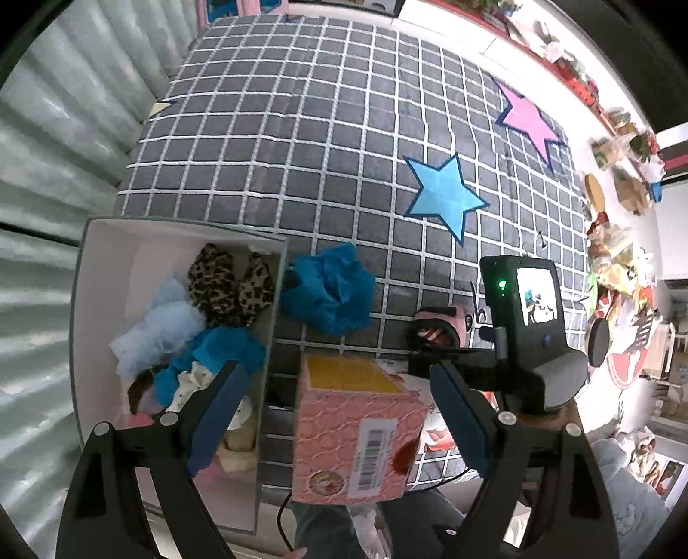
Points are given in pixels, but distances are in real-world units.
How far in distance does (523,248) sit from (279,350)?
0.369m

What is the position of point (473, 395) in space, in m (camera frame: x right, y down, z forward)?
(0.051, 0.038, 0.085)

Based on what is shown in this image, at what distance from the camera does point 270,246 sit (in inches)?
7.80

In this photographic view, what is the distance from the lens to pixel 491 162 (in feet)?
1.047

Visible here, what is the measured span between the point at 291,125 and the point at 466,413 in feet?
1.101

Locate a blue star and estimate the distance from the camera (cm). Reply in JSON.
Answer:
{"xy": [445, 194], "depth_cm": 30.7}

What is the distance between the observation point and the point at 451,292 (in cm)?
30.5

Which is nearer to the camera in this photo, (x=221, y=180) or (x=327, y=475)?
(x=327, y=475)

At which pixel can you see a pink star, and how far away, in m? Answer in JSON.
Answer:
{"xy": [529, 121], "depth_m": 0.338}

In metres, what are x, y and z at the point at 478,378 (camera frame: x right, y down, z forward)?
(0.103, 0.063, 0.168)

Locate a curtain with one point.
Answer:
[47, 172]

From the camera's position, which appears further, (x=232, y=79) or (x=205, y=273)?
(x=232, y=79)

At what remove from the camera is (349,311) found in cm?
26.2

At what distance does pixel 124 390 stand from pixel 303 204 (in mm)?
319

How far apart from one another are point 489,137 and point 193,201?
43.9cm

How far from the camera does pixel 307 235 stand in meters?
0.279

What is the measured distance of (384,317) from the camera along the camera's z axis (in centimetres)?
29.2

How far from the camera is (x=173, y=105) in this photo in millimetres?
249

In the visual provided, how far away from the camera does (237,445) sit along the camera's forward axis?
215mm

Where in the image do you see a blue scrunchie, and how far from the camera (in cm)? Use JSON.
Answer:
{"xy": [223, 348], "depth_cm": 21.3}

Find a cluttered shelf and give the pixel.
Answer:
(615, 181)

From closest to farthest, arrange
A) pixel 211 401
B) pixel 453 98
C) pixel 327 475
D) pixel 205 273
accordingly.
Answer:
1. pixel 211 401
2. pixel 327 475
3. pixel 205 273
4. pixel 453 98

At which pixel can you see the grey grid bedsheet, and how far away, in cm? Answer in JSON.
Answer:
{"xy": [322, 151], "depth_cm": 28.4}
